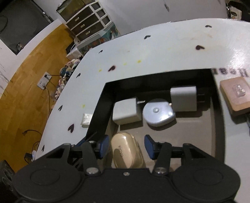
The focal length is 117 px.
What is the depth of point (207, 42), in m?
0.236
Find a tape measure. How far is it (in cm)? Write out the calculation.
Position in the image: (159, 112)
Endpoints: (144, 119), (171, 106)
Size in pixels = √((171 - 144)² + (119 - 106)²) = 30 px
Physical size ≈ 5.2 cm
Distance from the camera = focal length · physical size / size in pixels = 117 · 5.2 / 30 = 20.3 cm
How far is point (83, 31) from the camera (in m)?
0.851
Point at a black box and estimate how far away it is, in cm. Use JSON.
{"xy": [100, 109], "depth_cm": 20.9}
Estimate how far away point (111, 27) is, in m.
0.907
